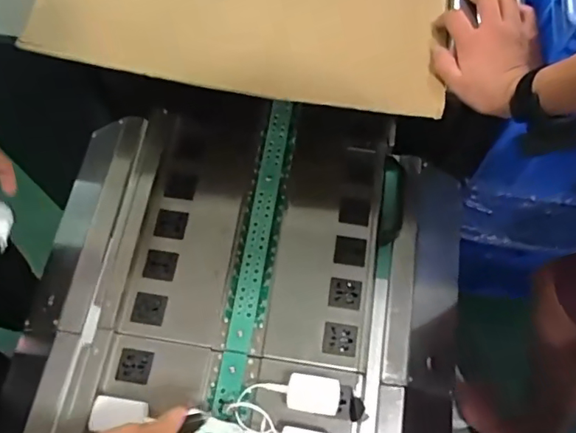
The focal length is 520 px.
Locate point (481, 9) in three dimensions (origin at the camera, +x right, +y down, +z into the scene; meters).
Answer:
(0.229, -0.245, 0.618)

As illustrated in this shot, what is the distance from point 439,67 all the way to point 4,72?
612 mm

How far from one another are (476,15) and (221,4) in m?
0.332

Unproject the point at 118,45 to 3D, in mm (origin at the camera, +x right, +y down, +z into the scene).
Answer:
(-208, -210, 640)

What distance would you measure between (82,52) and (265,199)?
0.972 ft

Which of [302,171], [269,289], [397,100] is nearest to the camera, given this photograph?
[397,100]

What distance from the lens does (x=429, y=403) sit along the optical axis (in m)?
0.761

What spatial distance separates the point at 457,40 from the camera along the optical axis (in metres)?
0.629

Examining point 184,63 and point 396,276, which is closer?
point 184,63

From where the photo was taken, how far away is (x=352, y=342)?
2.189 ft

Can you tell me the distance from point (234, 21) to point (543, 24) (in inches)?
15.35

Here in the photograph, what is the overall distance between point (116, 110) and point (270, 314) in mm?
396

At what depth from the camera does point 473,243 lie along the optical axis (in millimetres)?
1049

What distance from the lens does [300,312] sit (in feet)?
2.237

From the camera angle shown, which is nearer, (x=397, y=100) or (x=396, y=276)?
(x=397, y=100)

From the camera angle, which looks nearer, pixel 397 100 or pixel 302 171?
pixel 397 100

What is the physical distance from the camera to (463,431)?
3.898 feet

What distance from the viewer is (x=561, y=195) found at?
83.2 centimetres

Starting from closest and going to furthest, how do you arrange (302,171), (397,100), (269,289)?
(397,100)
(269,289)
(302,171)

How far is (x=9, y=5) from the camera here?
662 mm

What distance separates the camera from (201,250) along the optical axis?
71.3cm

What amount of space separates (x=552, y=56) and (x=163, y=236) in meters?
0.527

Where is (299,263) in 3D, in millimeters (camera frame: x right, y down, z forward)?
(15, 63, 702)
